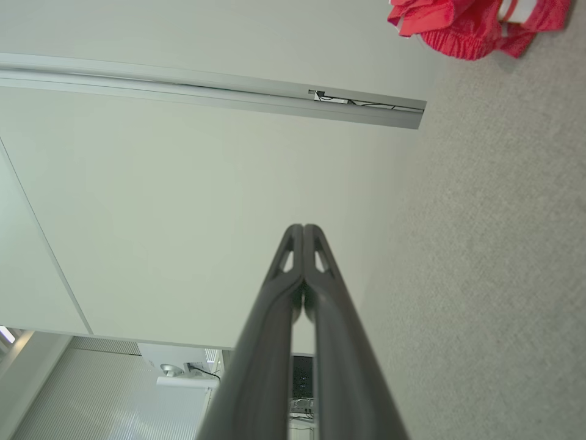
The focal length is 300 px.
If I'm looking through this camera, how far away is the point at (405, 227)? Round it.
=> 0.37m
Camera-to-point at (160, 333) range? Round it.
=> 1.20m
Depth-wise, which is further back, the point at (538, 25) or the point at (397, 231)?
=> The point at (397, 231)
